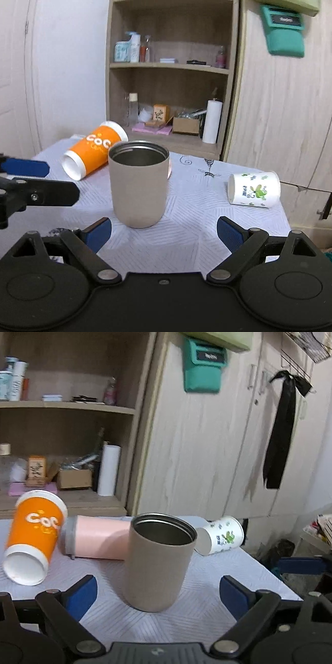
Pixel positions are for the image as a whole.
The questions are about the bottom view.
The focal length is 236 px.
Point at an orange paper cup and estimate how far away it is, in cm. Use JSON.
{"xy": [34, 540], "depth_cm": 27.0}
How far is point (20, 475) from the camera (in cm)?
77.5
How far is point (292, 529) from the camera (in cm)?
140.5
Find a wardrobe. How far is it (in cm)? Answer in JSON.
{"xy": [216, 439], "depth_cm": 78.2}
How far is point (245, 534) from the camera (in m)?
1.136
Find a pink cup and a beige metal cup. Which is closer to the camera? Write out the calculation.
Pink cup: pixel (99, 535), depth ~ 33.9 cm
Beige metal cup: pixel (158, 562), depth ~ 24.4 cm
Comparison: 24.4 < 33.9
Closer: beige metal cup
